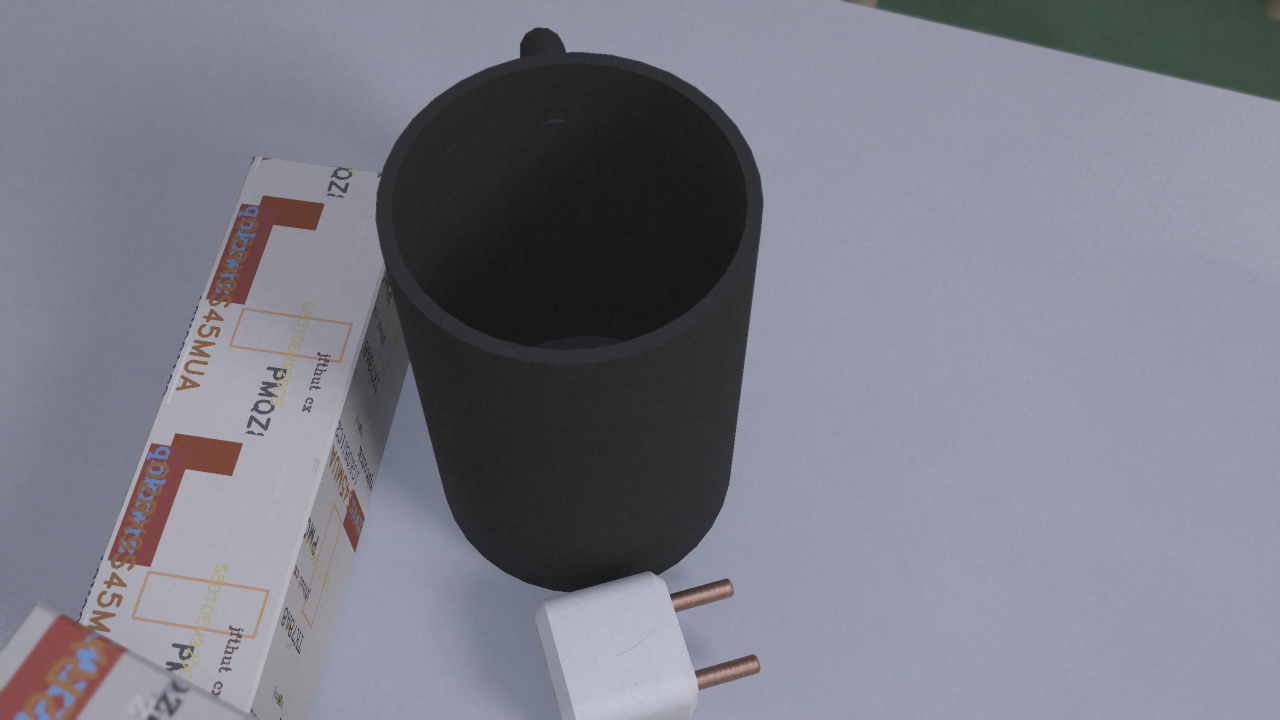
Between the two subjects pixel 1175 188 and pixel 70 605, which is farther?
pixel 1175 188

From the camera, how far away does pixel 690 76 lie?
1.418ft

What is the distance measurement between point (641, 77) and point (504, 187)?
0.149ft

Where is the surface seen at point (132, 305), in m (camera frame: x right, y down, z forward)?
(-0.136, -0.015, 0.391)

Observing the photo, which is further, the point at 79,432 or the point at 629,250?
the point at 79,432

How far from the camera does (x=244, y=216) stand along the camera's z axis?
0.351 m

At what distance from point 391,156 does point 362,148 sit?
0.143 metres

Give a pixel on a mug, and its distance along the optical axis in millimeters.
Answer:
(567, 260), 351 millimeters

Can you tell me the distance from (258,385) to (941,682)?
0.558 feet

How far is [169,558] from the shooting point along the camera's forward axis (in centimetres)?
30.6

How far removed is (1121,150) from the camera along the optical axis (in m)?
0.418

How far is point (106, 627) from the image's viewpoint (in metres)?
0.298

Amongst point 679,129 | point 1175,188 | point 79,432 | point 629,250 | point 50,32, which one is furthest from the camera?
point 50,32

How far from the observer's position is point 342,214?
35.1 cm

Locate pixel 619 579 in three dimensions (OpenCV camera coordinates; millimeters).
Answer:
(-5, 49, 330)

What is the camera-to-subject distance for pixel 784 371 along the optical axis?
381mm

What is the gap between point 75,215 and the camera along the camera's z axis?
40.6 cm
